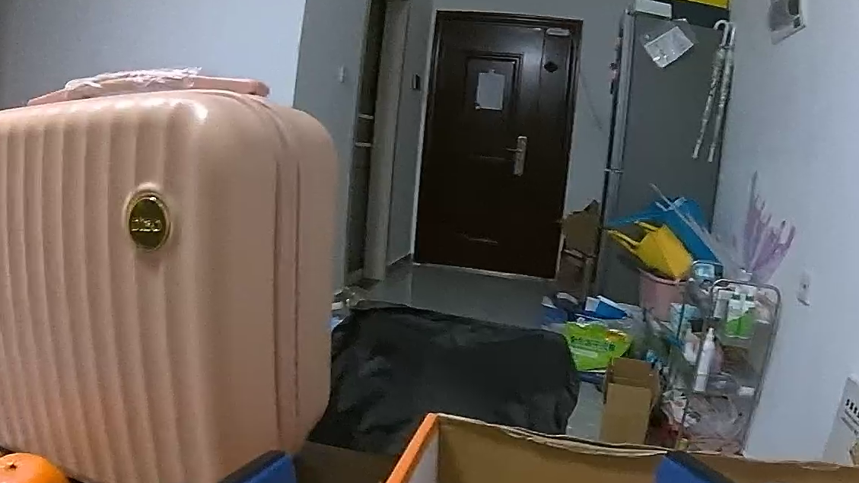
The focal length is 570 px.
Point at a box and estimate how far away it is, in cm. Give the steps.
Pixel: (630, 390)
Endpoints: (604, 399), (655, 404)
Apparent size = √((655 − 604)² + (404 − 399)²) = 51 px
Actual size ≈ 18.3 cm
Distance = focal length × actual size ÷ apparent size = 570 × 18.3 ÷ 51 = 204.5 cm
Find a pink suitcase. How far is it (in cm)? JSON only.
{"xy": [127, 263], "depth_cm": 23.7}
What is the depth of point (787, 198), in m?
1.72
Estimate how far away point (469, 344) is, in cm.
110.6
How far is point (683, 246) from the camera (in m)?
2.31
